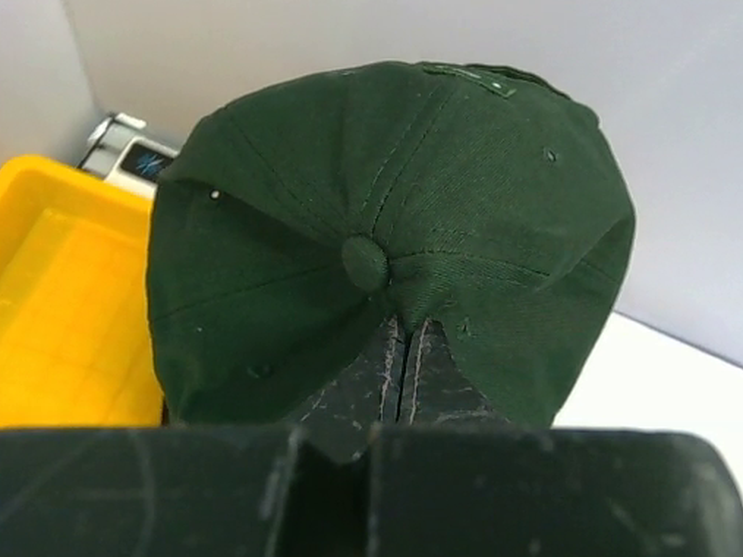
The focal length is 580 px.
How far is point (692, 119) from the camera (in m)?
0.37
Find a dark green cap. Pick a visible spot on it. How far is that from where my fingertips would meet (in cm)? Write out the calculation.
Where the fingertips would meet: pixel (415, 332), depth ≈ 14.9 cm
Dark green cap: pixel (337, 203), depth ≈ 14.7 cm
Forward = object depth - fingertip depth = 14.7 - 14.9 = -0.2 cm
Right of the fingertips ≈ -2.0 cm
Down from the fingertips ≈ -3.3 cm
Total distance = √(forward² + right² + down²) = √((-0.2)² + (-2.0)² + (-3.3)²) = 3.9 cm
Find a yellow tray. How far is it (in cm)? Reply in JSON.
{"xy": [63, 342], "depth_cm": 43.5}
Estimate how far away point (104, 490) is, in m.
0.03
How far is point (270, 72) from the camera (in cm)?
43.3
